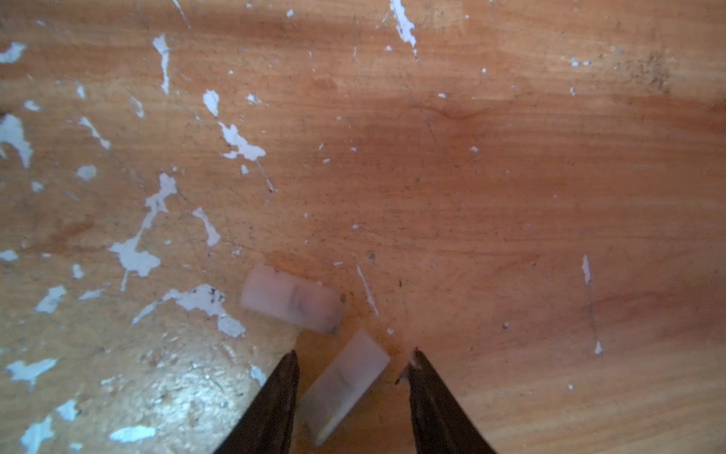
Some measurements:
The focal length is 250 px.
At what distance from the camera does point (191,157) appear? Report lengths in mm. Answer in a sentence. The z-distance from the camera to point (191,157) is 100 mm.
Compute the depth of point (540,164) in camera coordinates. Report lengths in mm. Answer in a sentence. From the viewpoint of this photo, point (540,164) is 120 mm away.
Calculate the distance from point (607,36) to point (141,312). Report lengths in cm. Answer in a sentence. Measured point to point, point (607,36) and point (141,312) are 24.4 cm apart.
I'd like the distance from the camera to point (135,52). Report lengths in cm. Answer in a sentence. Looking through the camera, point (135,52) is about 10.1 cm away.
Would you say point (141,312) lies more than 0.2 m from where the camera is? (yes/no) no
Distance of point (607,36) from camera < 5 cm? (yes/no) no
